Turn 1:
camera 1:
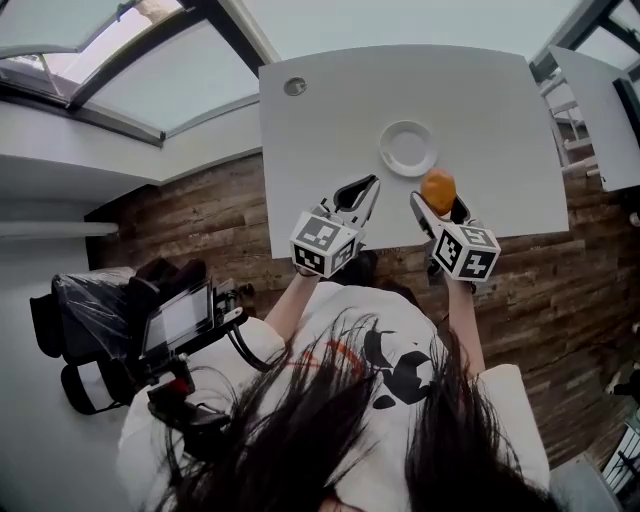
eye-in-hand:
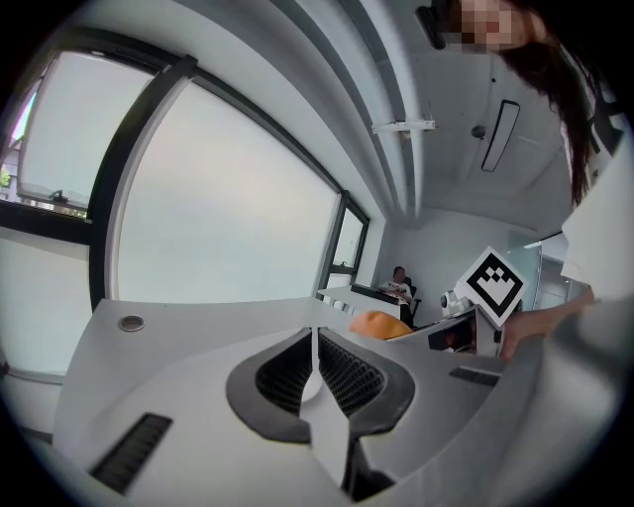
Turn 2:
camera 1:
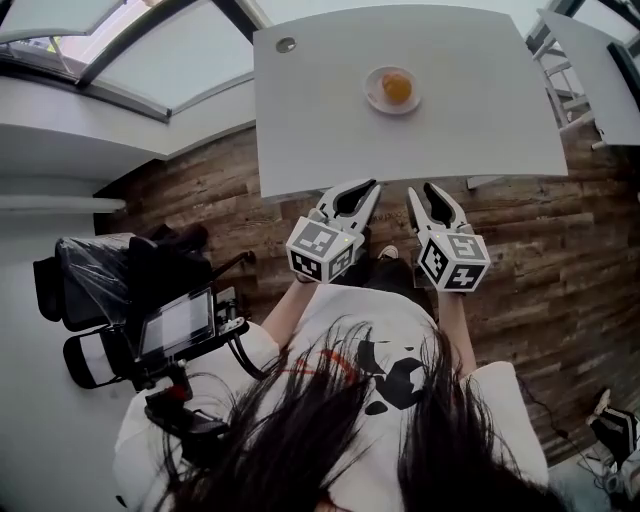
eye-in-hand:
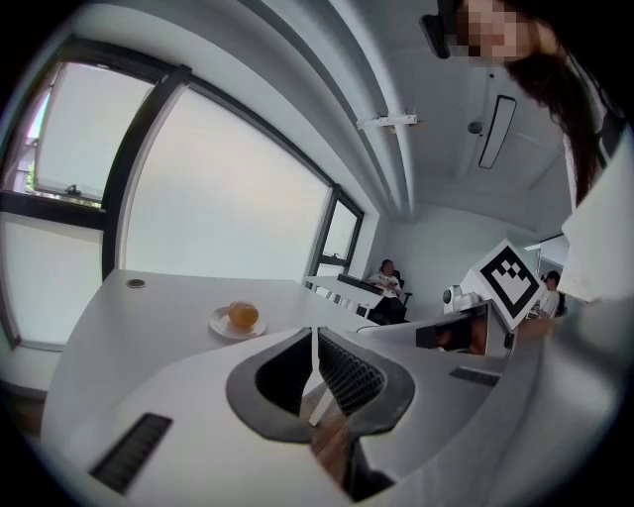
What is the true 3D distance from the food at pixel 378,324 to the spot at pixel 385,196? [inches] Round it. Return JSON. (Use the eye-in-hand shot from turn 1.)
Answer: {"result_in": 81}
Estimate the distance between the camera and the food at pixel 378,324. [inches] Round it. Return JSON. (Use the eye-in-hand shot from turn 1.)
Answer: {"result_in": 6}
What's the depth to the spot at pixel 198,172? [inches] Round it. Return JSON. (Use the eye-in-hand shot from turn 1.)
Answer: {"result_in": 22}
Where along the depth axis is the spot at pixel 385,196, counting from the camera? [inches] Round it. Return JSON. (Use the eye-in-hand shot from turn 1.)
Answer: {"result_in": 72}
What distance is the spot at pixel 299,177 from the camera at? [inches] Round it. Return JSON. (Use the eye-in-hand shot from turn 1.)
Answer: {"result_in": 43}
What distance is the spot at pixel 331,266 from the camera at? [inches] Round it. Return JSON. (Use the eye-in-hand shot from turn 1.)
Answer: {"result_in": 62}
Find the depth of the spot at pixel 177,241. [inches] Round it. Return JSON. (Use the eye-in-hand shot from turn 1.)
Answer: {"result_in": 22}
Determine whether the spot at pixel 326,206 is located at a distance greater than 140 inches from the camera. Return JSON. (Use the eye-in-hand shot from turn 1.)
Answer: {"result": false}
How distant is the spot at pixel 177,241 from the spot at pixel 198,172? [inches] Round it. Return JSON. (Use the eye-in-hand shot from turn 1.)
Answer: {"result_in": 14}
